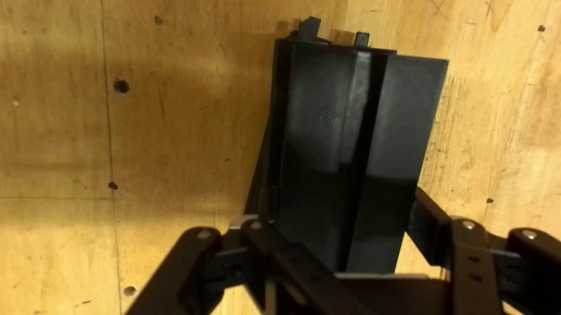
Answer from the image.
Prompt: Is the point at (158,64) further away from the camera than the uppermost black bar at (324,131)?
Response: Yes.

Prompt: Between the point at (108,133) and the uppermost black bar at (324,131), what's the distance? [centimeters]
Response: About 15.7 cm apart.

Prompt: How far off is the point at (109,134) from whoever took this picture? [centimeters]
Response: I'd estimate 21.9 cm.

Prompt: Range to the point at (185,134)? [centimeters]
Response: I'd estimate 22.6 cm.

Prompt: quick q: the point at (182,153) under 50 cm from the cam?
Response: Yes.

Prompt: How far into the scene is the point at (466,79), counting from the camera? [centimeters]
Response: About 24.3 cm from the camera.

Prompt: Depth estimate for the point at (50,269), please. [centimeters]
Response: 24.1 cm, roughly.

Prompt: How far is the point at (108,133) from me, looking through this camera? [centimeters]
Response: Close to 21.9 cm.

